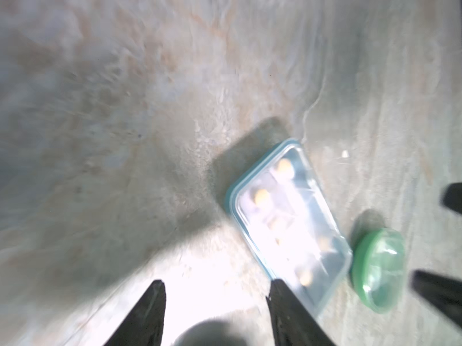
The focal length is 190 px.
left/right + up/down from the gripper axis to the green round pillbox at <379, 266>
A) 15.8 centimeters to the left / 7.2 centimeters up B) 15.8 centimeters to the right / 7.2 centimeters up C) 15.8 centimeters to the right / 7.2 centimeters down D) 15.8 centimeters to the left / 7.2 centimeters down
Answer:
C
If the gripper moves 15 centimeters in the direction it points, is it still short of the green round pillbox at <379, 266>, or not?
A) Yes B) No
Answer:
B
